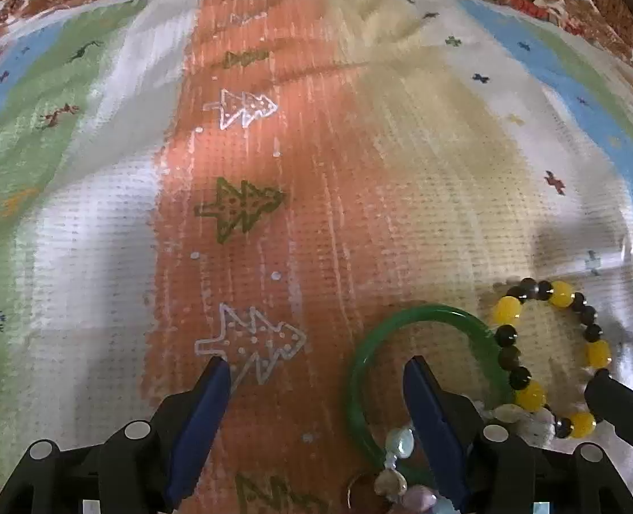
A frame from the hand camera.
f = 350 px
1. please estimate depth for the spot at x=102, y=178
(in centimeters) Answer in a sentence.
The spot at x=102, y=178 lies at roughly 15.8 cm from the camera.
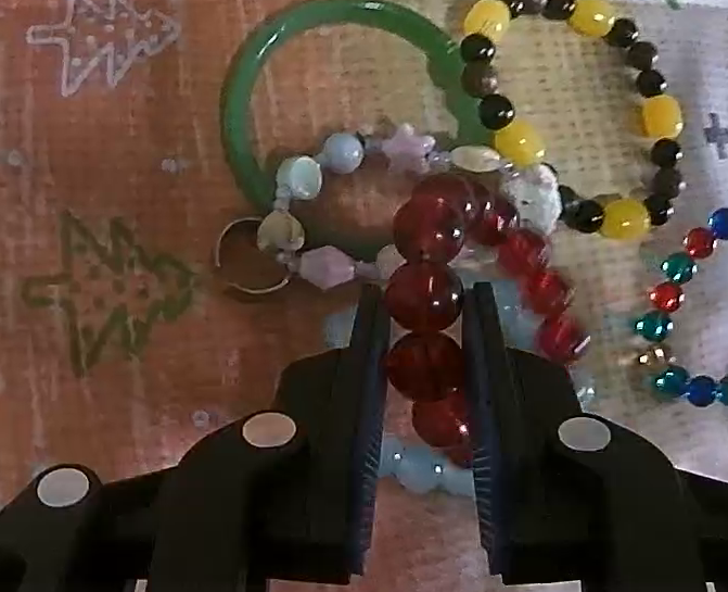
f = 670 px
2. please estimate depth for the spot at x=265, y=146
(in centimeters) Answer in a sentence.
The spot at x=265, y=146 lies at roughly 16.5 cm from the camera.
